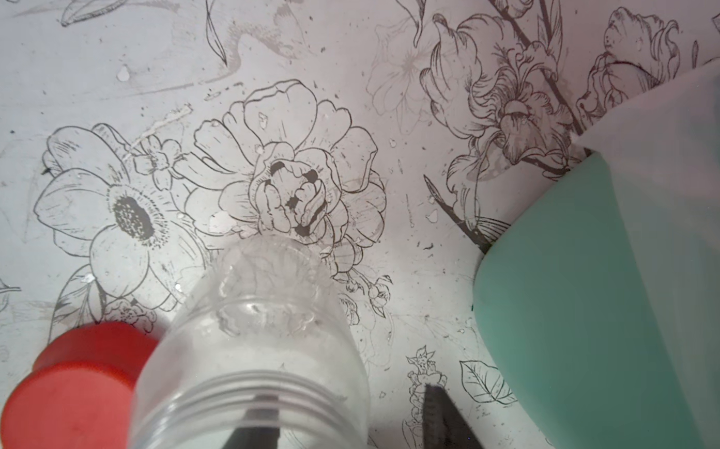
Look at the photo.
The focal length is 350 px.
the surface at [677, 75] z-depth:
22.9 cm
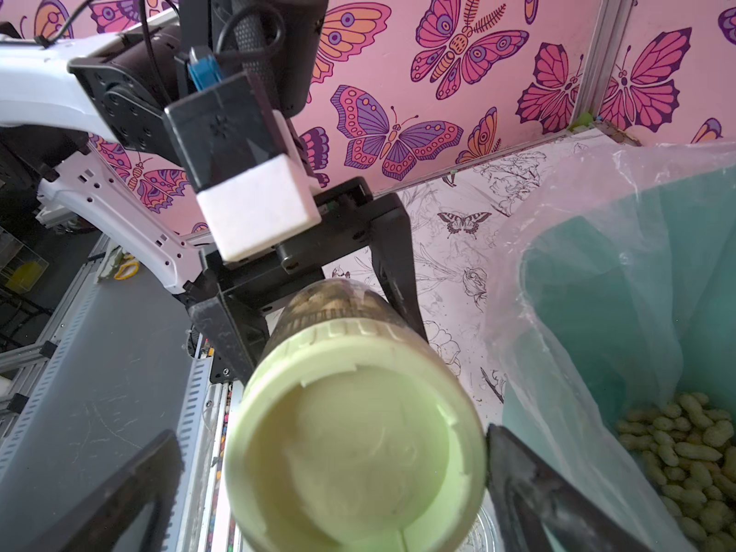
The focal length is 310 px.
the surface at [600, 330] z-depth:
27.6 cm
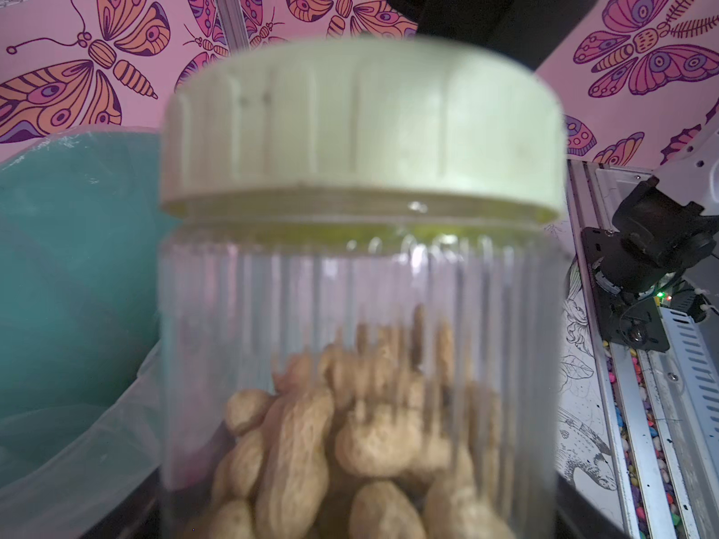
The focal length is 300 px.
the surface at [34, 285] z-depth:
22.9 cm
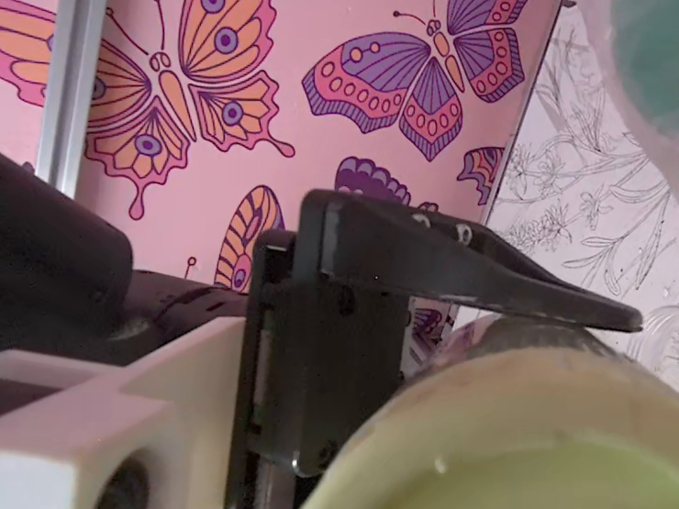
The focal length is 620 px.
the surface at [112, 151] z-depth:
66.4 cm
